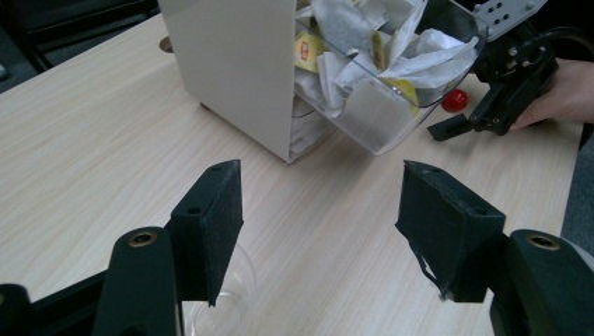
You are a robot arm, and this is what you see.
(1) In terms of distance from the camera, by what margin does point (83, 144) exceed point (95, 283), in meters?
Solution: 0.266
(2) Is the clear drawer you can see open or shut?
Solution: Open
(3) For this image, determine the depth of the white dispenser box @ (231, 70). (in meters)
Solution: 0.264
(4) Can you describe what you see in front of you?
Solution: A white box with a clear drawer of packets stands on a light wooden table, with a clear glass-like object near my gripper and another black gripper and a person's hand at the right.
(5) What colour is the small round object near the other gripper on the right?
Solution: It is red.
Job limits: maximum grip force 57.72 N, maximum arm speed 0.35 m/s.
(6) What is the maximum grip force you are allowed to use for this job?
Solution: 57.72 N
